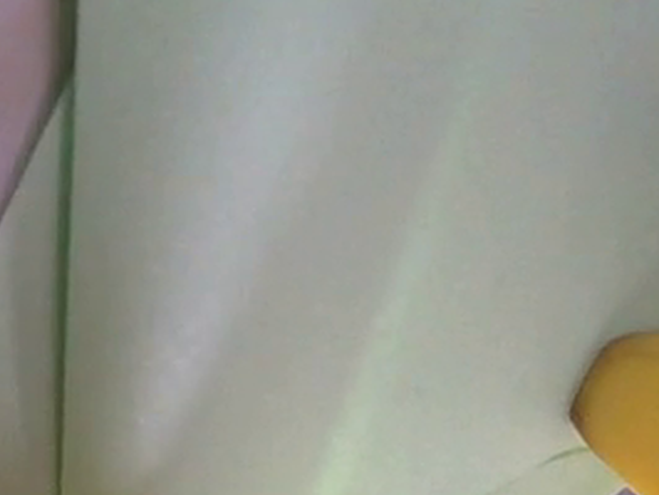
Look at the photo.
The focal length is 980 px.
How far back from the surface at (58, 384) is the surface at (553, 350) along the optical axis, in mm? 64 millimeters
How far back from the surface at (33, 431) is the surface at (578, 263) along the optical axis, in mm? 59 millimeters
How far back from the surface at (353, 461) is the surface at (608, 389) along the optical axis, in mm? 26 millimeters
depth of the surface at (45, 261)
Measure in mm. 63 millimeters
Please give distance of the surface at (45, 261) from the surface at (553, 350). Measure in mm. 86 millimeters
